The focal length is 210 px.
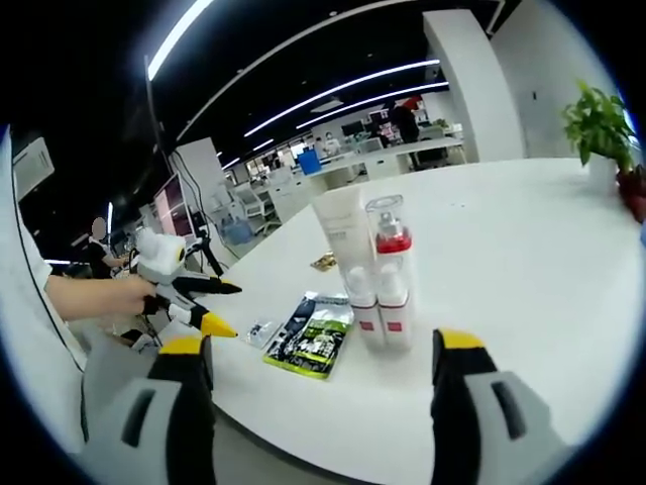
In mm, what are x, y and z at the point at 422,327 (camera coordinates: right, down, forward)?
(129, 111, 234)

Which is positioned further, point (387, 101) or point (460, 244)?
point (387, 101)

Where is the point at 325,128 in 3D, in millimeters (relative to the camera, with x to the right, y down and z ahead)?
(112, -2950, 5030)

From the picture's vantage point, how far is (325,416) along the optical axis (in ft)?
0.555

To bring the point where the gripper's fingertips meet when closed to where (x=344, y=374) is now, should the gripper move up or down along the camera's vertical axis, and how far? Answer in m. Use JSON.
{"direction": "down", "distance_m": 0.103}

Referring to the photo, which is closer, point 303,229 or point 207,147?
point 303,229

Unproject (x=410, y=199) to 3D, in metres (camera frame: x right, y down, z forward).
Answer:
(0.300, -0.140, 0.662)

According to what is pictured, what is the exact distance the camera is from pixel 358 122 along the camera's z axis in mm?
4610

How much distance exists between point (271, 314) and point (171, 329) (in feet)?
1.067

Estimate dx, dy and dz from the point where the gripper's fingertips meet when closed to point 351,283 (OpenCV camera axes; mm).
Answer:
(18, -15, 71)

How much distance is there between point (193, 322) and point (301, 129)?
5.677m

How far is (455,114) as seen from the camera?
3981 millimetres

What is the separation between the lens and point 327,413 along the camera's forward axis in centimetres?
17.2

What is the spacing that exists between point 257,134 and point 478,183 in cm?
550.2

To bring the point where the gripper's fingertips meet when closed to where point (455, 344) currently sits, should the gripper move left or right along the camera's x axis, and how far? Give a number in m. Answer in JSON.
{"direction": "right", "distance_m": 0.051}

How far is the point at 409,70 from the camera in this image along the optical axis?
345.5 centimetres

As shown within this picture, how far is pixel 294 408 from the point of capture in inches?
7.40

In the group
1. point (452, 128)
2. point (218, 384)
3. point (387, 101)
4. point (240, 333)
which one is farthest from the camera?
point (387, 101)

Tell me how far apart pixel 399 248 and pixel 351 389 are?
16.4 cm

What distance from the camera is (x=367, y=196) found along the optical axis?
863mm

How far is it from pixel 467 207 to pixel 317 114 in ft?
18.011

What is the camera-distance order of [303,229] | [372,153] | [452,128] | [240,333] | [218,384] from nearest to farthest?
[218,384] < [240,333] < [303,229] < [372,153] < [452,128]

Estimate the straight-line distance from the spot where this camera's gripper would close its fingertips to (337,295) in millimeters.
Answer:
238

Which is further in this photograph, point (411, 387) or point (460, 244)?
point (460, 244)

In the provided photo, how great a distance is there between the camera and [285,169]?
319.7 centimetres

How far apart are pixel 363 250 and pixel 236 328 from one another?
0.985 ft

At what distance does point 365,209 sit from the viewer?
0.208m
